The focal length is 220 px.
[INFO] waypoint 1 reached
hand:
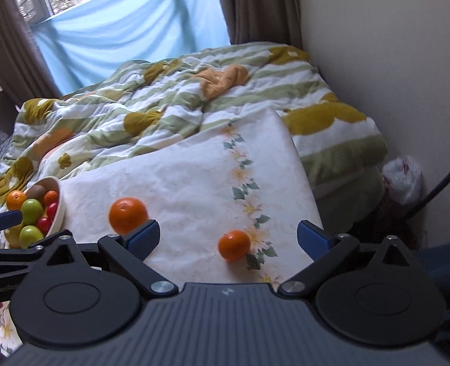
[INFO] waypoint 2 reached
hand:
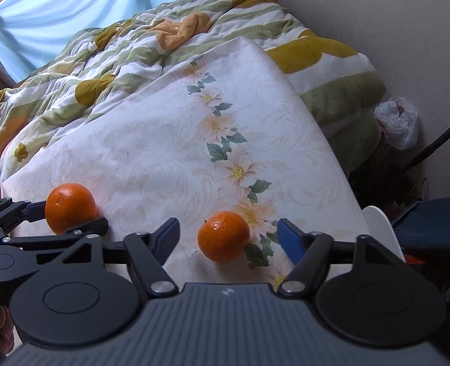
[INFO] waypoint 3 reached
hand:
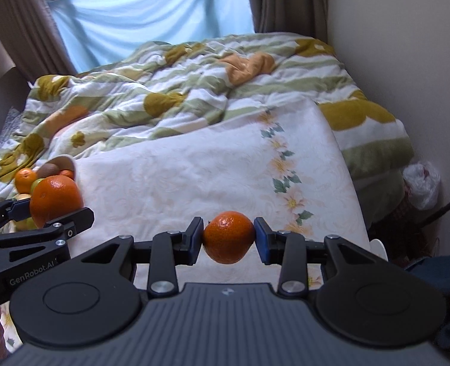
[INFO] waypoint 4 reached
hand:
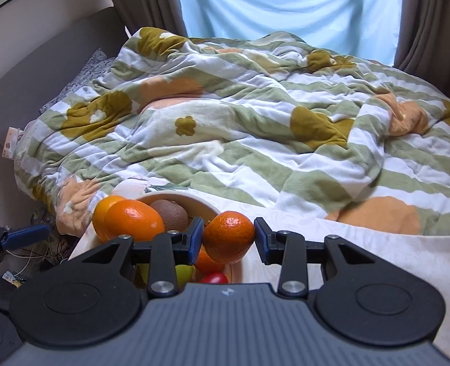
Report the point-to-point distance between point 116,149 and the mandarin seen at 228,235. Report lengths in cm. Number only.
67.0
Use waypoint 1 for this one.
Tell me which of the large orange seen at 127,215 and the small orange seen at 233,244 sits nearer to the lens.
small orange
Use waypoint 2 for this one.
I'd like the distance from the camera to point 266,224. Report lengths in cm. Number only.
16.9
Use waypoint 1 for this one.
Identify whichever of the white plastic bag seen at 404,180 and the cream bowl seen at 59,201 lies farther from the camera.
white plastic bag
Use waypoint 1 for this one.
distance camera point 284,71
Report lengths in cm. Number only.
78.2
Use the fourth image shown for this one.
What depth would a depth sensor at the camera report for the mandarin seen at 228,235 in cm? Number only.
12.1
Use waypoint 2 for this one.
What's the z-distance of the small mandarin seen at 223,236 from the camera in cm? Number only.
14.1
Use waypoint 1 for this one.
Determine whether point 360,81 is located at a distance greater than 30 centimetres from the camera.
Yes
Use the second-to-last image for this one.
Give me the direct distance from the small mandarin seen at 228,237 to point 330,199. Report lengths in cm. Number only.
17.8
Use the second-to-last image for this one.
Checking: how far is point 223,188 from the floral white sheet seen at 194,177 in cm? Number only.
4.6
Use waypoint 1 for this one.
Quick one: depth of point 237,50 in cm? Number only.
101.7
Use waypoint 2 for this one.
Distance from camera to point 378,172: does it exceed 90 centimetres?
No
